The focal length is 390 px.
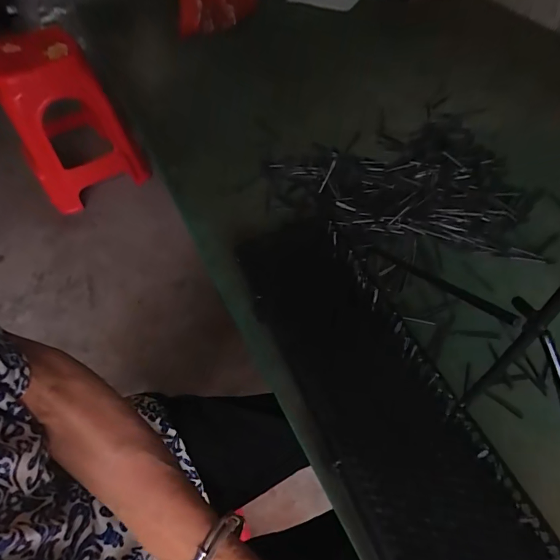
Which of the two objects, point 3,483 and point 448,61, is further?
point 448,61

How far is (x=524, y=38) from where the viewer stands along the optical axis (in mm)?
675

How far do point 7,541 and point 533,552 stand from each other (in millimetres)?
390

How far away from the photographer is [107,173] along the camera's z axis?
157.2cm

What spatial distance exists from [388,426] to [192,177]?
545mm

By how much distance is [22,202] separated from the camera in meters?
1.790

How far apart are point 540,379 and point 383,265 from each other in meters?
0.239

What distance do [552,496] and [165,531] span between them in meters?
0.395

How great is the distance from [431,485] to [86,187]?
157.6 centimetres

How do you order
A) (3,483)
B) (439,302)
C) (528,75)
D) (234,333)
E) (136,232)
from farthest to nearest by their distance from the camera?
(136,232) > (234,333) > (528,75) > (439,302) > (3,483)

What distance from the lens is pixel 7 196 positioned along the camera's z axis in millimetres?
1793

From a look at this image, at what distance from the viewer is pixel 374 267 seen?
1.805 ft

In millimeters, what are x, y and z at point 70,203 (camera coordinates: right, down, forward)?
(-809, -291, 1559)

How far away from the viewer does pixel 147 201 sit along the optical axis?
1.606 meters

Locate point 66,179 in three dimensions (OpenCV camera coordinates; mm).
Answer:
(-797, -370, 1513)

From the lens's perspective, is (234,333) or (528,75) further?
(234,333)

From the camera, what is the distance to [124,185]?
1600 millimetres

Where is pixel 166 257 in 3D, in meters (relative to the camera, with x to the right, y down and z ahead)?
(-0.417, -0.079, 1.465)

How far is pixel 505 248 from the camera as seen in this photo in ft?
1.844

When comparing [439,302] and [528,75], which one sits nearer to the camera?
[439,302]

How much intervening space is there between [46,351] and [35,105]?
135.3cm

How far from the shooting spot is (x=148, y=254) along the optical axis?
1.475 meters

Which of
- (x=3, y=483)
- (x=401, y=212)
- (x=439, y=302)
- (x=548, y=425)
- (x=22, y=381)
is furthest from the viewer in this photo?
(x=401, y=212)
